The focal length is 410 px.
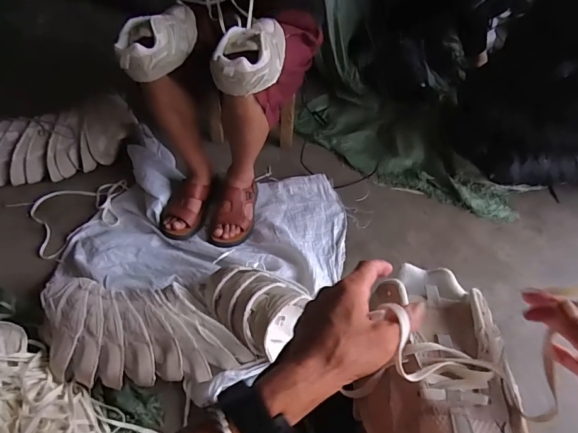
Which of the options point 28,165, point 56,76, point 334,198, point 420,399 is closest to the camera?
point 420,399

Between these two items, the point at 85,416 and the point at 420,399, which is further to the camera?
the point at 85,416

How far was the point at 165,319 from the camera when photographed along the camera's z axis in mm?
918

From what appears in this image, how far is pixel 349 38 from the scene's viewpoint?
1.966 metres

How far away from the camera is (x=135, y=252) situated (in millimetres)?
1255

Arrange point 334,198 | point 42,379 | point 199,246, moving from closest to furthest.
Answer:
point 42,379 → point 199,246 → point 334,198

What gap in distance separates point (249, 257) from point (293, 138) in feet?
2.104

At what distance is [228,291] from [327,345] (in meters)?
0.750

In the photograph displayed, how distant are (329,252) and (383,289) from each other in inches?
34.09

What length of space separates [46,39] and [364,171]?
1.842m

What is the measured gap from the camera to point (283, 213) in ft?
4.489

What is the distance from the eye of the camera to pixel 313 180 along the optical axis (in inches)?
57.53

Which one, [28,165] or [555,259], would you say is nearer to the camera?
[555,259]

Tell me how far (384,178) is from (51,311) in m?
1.131

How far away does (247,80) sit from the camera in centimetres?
87.2

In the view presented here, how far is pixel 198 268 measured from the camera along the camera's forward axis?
1185 mm

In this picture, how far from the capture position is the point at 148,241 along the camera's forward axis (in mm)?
1289

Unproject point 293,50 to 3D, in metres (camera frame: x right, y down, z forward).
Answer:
(0.011, -0.431, 1.053)

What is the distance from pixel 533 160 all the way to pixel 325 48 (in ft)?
3.303

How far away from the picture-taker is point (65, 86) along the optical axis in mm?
2294

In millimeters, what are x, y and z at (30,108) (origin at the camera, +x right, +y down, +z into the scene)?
(-1380, -576, 2171)

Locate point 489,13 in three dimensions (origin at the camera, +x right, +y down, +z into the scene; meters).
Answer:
(0.893, -0.904, 1.812)
